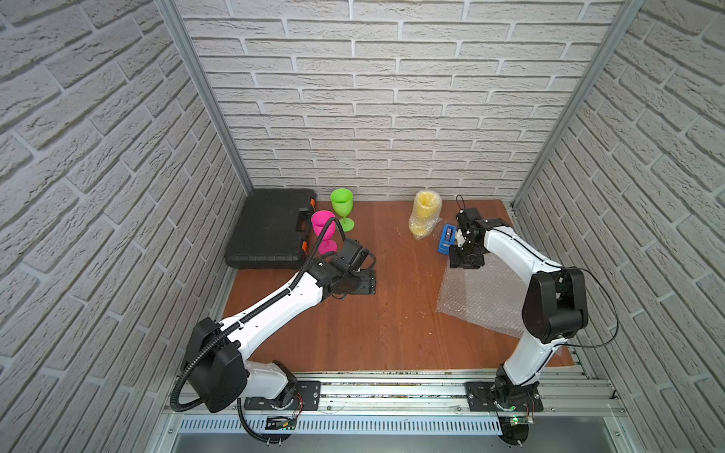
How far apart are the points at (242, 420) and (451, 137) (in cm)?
109.7
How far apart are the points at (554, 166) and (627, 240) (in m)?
0.403
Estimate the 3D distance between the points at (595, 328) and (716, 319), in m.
0.316
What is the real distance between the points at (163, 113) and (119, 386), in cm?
65.7
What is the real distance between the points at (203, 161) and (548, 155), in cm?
122.0
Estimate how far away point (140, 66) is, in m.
0.634
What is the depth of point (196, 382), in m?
0.430
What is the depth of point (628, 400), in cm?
72.7
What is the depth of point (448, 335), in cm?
86.9
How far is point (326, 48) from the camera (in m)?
0.795
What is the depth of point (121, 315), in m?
0.601
